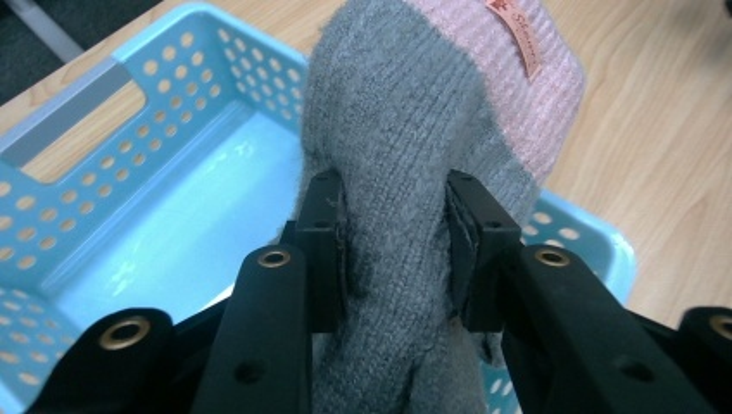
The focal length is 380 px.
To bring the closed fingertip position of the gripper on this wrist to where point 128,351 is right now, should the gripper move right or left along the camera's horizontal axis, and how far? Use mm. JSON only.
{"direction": "left", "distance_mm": 40}

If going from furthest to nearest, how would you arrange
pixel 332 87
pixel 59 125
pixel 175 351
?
1. pixel 59 125
2. pixel 332 87
3. pixel 175 351

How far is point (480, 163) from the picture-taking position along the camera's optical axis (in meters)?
0.12

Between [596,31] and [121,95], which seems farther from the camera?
[596,31]

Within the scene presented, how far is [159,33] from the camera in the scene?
0.22 metres

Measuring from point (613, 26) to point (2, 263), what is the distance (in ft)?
1.66

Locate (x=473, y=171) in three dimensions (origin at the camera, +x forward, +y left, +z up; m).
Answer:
(0.115, -0.033, 0.011)

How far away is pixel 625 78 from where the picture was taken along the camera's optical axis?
0.32 m

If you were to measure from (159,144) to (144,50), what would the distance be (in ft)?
0.22

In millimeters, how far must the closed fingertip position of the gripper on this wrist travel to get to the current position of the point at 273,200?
179

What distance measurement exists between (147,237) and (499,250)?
0.837 feet

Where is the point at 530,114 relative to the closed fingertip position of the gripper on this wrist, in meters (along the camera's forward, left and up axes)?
(0.019, -0.051, 0.027)

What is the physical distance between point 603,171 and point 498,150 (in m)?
0.22

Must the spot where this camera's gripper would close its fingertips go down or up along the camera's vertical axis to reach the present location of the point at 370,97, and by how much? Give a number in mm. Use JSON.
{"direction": "up", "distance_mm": 24}

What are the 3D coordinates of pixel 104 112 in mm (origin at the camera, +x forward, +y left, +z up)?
(298, 210, 76)

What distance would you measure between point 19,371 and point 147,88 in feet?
0.54

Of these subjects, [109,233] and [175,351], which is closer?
[175,351]

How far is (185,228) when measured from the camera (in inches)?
10.33

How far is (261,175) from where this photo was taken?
280 mm

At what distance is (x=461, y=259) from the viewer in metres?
0.09

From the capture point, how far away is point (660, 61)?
331 millimetres

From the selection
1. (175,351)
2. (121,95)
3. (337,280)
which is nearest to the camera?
(175,351)

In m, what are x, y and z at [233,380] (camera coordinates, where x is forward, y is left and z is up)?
(0.050, 0.018, -0.023)

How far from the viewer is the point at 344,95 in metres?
0.10

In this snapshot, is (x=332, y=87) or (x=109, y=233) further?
(x=109, y=233)

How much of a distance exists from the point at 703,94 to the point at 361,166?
0.37 m

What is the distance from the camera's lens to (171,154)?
27.9 cm
